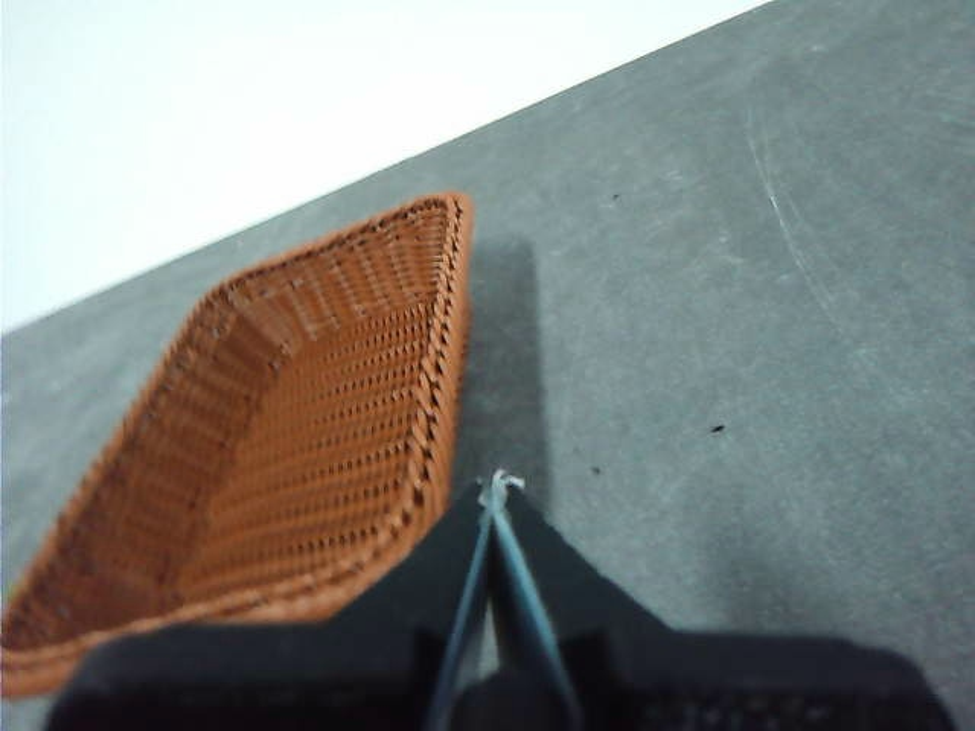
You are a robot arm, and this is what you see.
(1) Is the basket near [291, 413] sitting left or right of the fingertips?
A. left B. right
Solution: A
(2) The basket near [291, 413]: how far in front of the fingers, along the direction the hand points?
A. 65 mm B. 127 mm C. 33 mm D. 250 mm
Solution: D
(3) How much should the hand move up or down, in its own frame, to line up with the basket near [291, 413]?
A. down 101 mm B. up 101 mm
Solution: A
